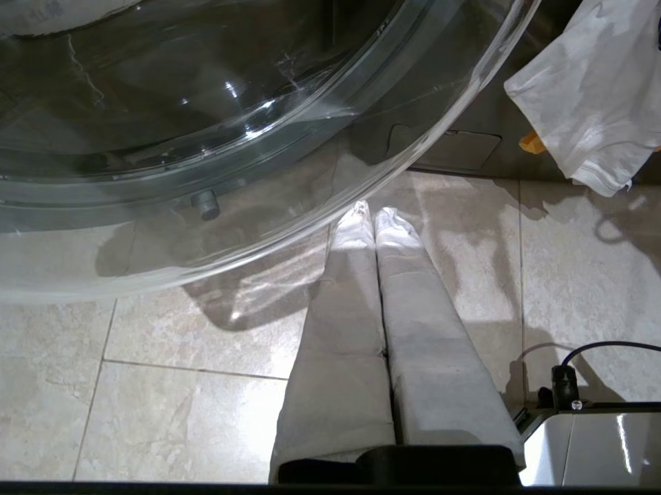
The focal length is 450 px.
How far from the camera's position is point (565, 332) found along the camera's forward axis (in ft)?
2.441

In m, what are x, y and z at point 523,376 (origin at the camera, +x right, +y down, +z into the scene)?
(0.312, 0.210, 0.720)

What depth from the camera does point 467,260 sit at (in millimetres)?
781

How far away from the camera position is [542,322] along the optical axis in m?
0.748

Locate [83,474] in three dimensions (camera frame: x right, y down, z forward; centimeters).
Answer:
(-37.1, 34.1, 65.9)

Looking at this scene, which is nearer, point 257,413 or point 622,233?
point 257,413

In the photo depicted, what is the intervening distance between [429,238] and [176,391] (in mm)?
489

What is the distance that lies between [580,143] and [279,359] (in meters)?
0.536

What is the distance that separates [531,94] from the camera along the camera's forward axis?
0.547 m

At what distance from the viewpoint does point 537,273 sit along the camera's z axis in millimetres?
776

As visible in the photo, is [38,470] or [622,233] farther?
[622,233]

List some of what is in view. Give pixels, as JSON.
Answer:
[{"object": "glass door", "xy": [166, 137]}]

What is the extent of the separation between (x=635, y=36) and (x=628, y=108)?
3.58 inches

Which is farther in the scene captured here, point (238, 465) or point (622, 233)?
point (622, 233)

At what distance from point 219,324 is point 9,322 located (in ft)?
1.129

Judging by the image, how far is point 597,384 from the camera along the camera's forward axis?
2.355 ft

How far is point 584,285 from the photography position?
771mm

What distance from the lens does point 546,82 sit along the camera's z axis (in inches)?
20.85
